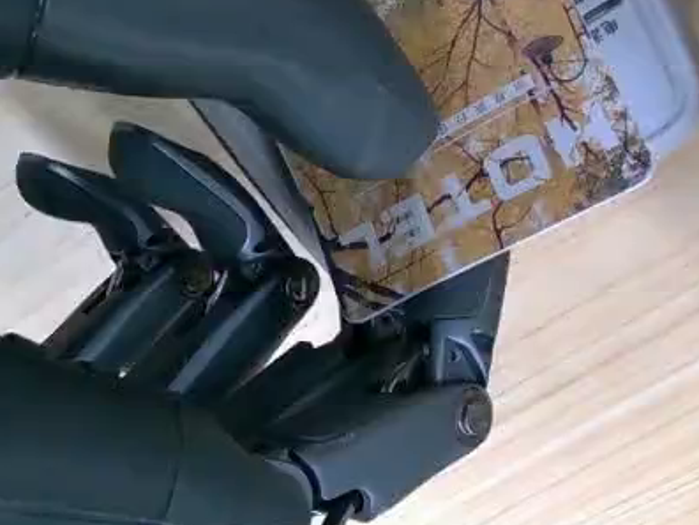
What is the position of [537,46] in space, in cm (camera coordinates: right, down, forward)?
(2.8, -3.2, 11.2)

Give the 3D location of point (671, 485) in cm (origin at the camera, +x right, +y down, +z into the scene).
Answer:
(9.5, 6.5, 21.7)

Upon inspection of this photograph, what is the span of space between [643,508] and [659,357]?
0.189 ft

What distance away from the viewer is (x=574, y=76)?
0.11 m

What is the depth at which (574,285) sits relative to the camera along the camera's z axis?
0.18m

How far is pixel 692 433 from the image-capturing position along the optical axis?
0.21 metres

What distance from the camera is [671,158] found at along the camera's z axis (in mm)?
163

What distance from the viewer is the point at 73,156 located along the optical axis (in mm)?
173

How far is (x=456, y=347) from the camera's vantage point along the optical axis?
0.423 ft

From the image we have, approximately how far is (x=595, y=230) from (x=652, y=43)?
5.2 centimetres

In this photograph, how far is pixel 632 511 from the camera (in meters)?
0.22

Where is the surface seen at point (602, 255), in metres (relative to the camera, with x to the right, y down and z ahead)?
(0.060, -0.002, 0.177)

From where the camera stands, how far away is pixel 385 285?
0.13 metres

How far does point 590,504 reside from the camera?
22.2cm
